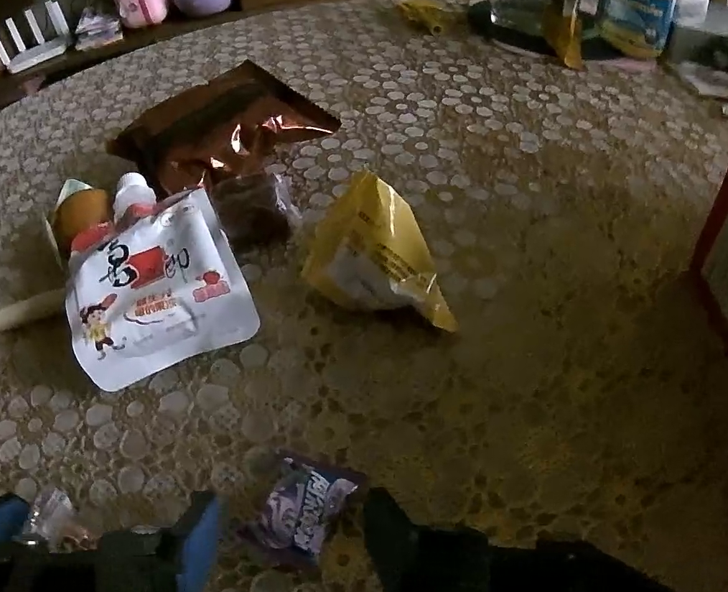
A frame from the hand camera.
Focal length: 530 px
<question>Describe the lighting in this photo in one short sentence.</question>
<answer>The scene is dimly lit, with the right side darker than the left.</answer>
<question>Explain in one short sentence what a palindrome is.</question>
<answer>A palindrome is a word or phrase that reads the same forwards and backwards, such as "level".</answer>
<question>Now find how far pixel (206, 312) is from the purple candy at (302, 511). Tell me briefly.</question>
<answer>Around 0.080 meters.</answer>
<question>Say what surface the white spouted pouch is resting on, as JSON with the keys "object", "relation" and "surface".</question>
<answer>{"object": "white spouted pouch", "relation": "on", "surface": "flower-patterned tablecloth"}</answer>
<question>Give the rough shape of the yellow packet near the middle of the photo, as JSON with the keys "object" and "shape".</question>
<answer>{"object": "yellow packet", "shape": "pyramid-like, with pointed corners"}</answer>
